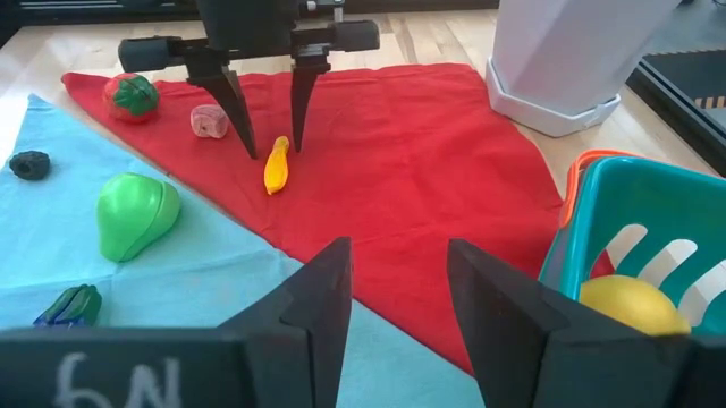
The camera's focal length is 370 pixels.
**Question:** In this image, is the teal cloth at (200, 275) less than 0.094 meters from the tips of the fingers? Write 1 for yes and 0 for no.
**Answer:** 0

